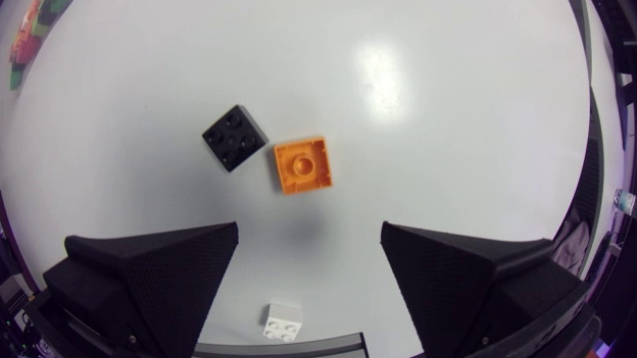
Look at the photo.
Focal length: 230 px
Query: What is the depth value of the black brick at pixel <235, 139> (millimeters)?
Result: 138 millimeters
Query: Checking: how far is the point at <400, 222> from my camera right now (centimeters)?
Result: 18.3 centimeters
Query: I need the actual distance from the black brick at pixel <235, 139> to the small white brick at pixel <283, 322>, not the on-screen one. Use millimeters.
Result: 164 millimeters
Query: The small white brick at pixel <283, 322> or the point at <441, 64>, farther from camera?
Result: The small white brick at pixel <283, 322>
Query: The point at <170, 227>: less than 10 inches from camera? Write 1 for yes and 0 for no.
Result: 1
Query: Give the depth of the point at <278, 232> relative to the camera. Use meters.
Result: 0.177 meters
